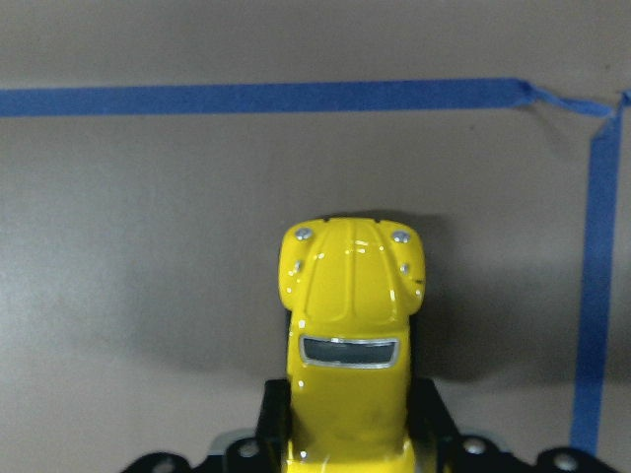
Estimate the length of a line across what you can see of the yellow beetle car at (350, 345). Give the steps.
Real span ≈ 3.8 cm
Edge pixels: (288, 345), (410, 345)
Span in the image = 410 − 288 = 122 px
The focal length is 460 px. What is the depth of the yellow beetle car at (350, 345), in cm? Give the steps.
Depth = focal length × real span ÷ span in the image = 460 × 3.8 ÷ 122 = 14.3 cm
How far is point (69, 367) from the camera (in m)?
0.184
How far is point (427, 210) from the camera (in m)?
0.167
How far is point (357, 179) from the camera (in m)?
0.167
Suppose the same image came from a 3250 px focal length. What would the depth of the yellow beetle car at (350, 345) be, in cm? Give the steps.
Depth = focal length × real span ÷ span in the image = 3250 × 3.8 ÷ 122 = 101.2 cm
